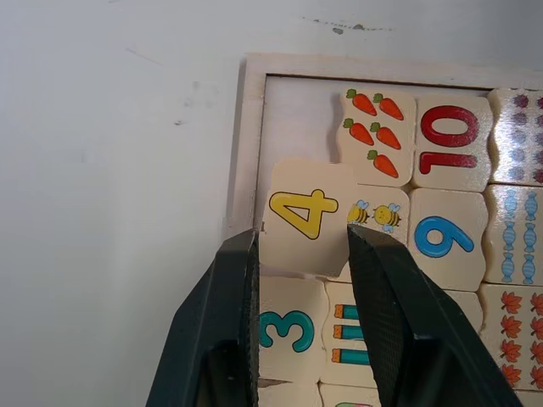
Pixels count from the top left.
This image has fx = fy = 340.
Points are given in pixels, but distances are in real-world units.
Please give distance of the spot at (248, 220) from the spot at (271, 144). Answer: 0.030 metres
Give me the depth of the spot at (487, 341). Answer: 0.118 metres
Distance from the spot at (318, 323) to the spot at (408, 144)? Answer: 0.074 metres
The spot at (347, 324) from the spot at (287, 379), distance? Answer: 0.030 metres
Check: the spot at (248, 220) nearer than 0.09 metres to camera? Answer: no
